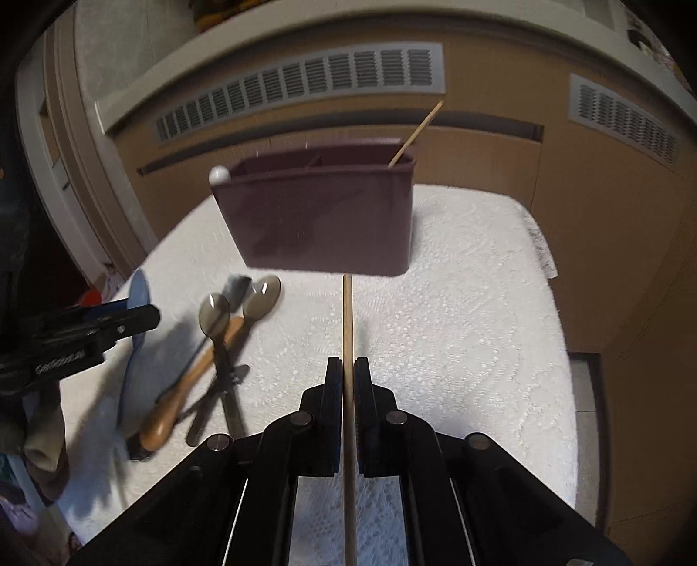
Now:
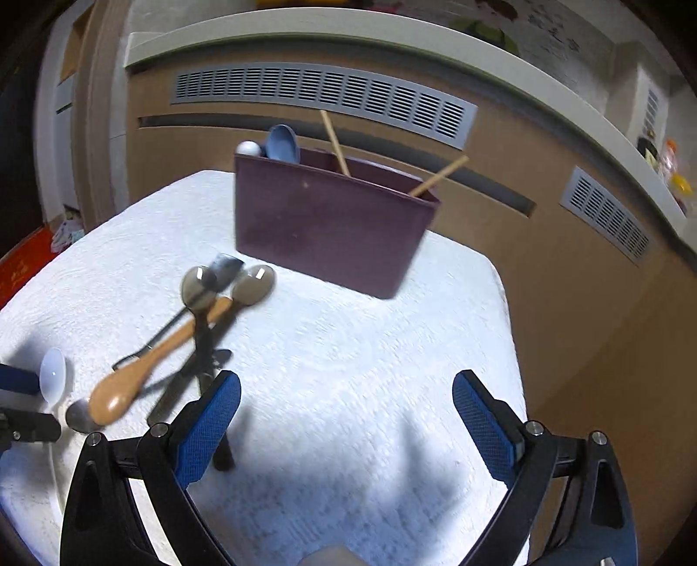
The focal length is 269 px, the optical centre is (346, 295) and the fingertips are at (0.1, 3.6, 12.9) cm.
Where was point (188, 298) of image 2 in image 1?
[208, 326]
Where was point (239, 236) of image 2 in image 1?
[245, 253]
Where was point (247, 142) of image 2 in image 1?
[215, 169]
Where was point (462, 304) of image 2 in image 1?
[484, 259]
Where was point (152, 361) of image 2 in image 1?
[185, 389]
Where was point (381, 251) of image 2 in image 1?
[374, 230]
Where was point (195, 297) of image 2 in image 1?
[213, 324]
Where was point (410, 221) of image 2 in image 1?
[390, 191]
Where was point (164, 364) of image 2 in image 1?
[195, 389]
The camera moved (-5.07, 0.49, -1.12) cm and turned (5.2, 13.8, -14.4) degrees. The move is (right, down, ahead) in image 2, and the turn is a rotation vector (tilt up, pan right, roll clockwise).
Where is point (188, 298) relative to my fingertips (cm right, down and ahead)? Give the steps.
In image 1: (208, 326)
Lens distortion: noticeable, but triangulation still works here
Corrected for the turn = (208, 326) rotated by (-5.2, -13.8, 14.4) degrees = (103, 307)
Shift in x = 103 - 188 = -85 px
Pixels from centre = 103 - 346 = -243 px
Depth = (focal length * move right - pixels from centre * move ahead) / shift = (269 * (-5.07) - (-243) * (-1.12)) / (-85) = (-1363.83 - 272.16) / (-85) = -1635.99 / (-85) = 19.2 cm
Right of the camera ~ -12.9 cm
Down from the camera ~ 0.3 cm
Offset = (right, down, depth) - fingertips = (-12.9, 0.3, 19.2) - (0.1, 3.6, 12.9) = (-13.0, -3.3, 6.3) cm
Would the fingertips close on that exact spot? no
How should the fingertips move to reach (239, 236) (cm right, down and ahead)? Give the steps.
In image 1: (245, 253)
Lens distortion: small
Corrected for the turn = (245, 253) rotated by (-5.2, -13.8, 14.4) degrees = (178, 239)
Shift in x = 178 - 239 = -61 px
Pixels from centre = 178 - 346 = -168 px
Depth = (focal length * move right - pixels from centre * move ahead) / shift = (269 * (-5.07) - (-168) * (-1.12)) / (-61) = (-1363.83 - 188.16) / (-61) = -1551.99 / (-61) = 25.4 cm
Right of the camera ~ -10.9 cm
Down from the camera ~ -6.0 cm
Offset = (right, down, depth) - fingertips = (-10.9, -6.0, 25.4) - (0.1, 3.6, 12.9) = (-11.0, -9.6, 12.5) cm
Would the fingertips close on that exact spot? no
